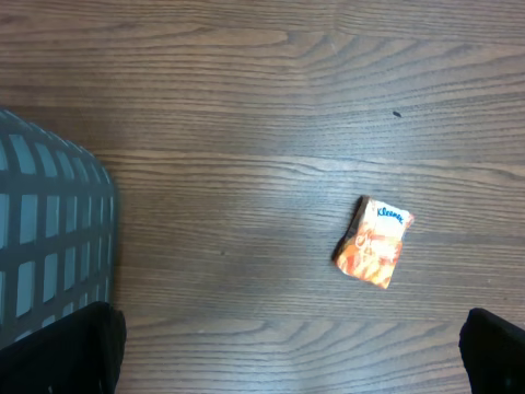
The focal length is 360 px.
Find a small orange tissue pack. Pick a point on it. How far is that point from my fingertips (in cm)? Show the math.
Where the fingertips would meet: at (286, 324), depth ≈ 9.5 cm
Small orange tissue pack: at (370, 250), depth ≈ 32.4 cm
Forward = object depth − fingertip depth = 32.4 − 9.5 = 22.9 cm
Right of the fingertips ≈ 7.4 cm
Down from the fingertips ≈ 1.4 cm
Distance = √(forward² + right² + down²) = √(22.9² + 7.4² + 1.4²) = 24.1 cm
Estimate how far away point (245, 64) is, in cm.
34.8
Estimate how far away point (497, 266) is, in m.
0.360
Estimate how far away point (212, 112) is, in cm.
34.7
